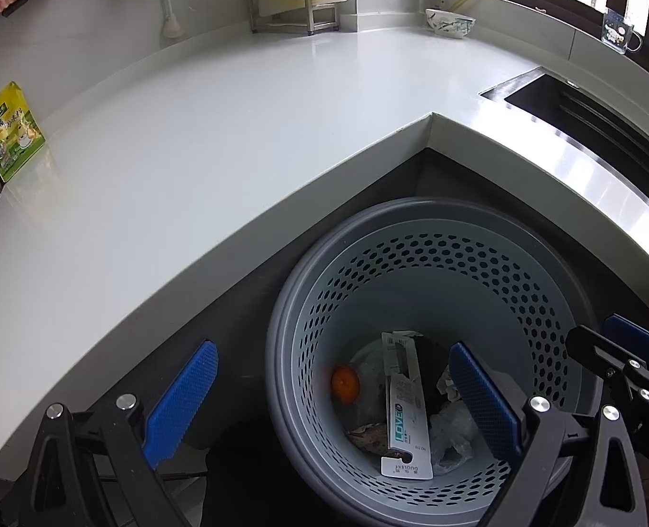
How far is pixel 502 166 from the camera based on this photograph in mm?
196

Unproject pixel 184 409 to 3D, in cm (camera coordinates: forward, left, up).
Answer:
(8.1, 4.7, -4.9)

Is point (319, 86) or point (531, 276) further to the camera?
point (319, 86)

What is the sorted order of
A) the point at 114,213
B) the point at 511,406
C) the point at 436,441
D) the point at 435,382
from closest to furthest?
the point at 511,406 < the point at 114,213 < the point at 436,441 < the point at 435,382

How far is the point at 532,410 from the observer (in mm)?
59

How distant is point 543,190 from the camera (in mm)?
176

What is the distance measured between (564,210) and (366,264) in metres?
0.19

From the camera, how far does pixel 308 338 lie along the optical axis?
0.23 meters

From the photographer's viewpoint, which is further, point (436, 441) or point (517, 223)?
point (436, 441)

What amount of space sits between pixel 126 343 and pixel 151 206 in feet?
0.29

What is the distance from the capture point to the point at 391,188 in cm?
25.9

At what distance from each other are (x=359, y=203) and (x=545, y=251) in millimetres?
173

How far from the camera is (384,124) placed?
0.654ft

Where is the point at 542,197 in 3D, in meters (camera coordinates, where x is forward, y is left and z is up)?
(0.180, -0.172, 0.052)

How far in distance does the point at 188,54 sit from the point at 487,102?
60.2cm

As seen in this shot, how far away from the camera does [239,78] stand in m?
0.29

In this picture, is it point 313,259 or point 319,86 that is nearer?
point 313,259

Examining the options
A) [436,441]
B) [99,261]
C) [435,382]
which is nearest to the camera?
[99,261]

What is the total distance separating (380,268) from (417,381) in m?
0.16

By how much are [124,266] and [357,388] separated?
31.9 cm

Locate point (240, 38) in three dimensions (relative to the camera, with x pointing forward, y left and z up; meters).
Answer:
(0.507, 0.201, 0.519)

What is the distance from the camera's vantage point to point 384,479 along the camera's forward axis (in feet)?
0.66

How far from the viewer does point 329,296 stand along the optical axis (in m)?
0.26
